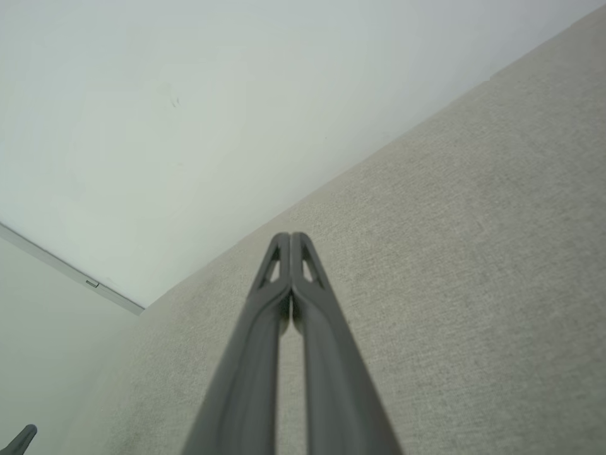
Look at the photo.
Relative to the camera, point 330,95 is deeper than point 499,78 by 18.1 cm.
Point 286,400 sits 24.7 cm from the camera.
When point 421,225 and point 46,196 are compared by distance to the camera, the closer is point 421,225.
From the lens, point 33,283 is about 82.1 cm away.
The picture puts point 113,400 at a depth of 46.6 cm.
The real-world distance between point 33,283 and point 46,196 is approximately 26.8 cm.
